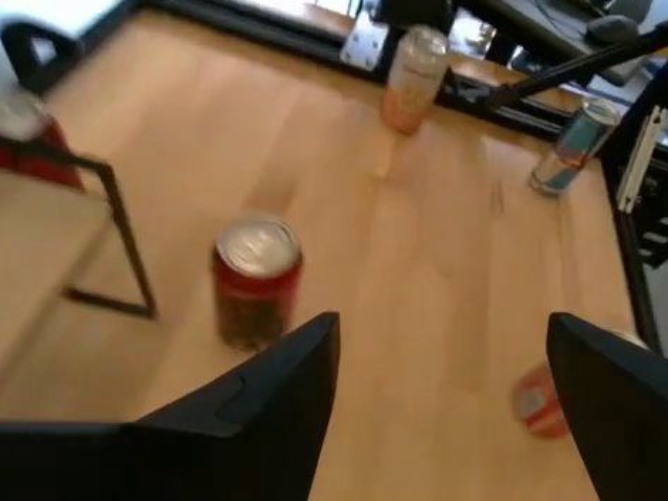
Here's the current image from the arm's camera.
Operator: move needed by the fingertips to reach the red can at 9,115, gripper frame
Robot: To touch the red can at 9,115, the robot must shift its gripper 29.2 centimetres left, 3.5 centimetres up and 24.3 centimetres forward.
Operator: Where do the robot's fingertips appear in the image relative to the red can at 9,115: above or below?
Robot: In the image, the robot's fingertips are below the red can at 9,115.
